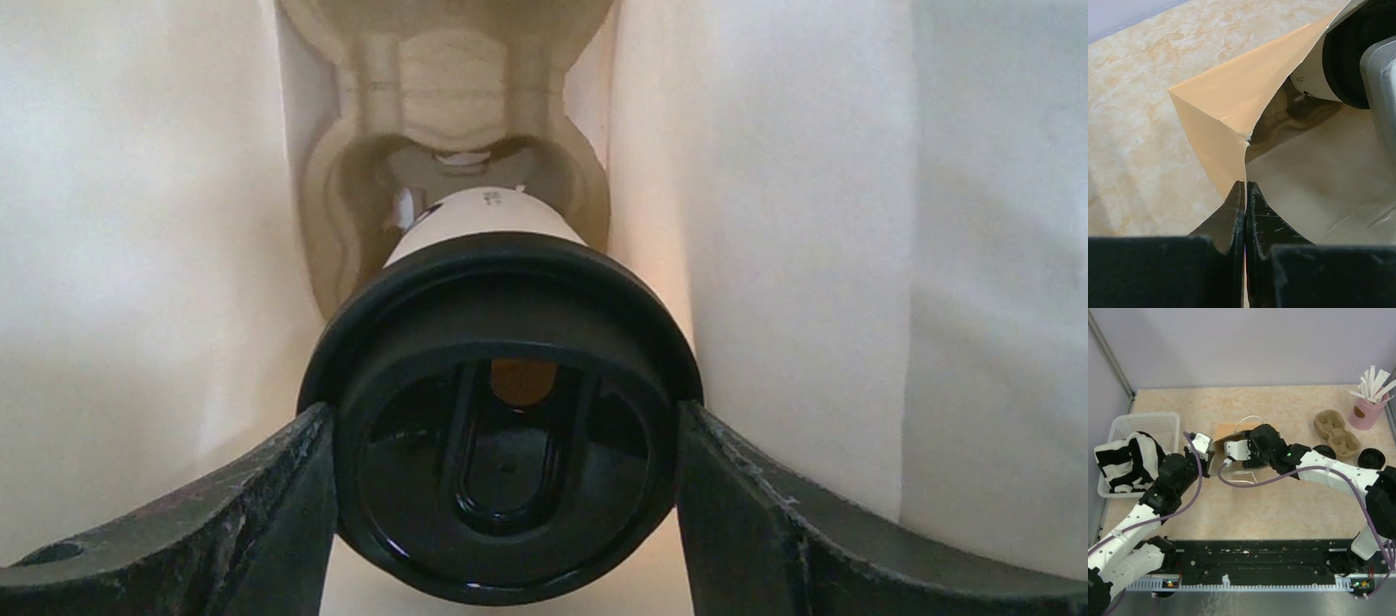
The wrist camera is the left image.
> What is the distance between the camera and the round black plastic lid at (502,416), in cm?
~13.7cm
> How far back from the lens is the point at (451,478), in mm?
~136mm
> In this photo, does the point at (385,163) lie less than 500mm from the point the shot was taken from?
yes
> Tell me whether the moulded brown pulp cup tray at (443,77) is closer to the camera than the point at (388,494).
no
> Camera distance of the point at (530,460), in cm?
~14.0cm
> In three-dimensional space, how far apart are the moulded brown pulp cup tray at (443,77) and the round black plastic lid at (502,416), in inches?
~5.3in
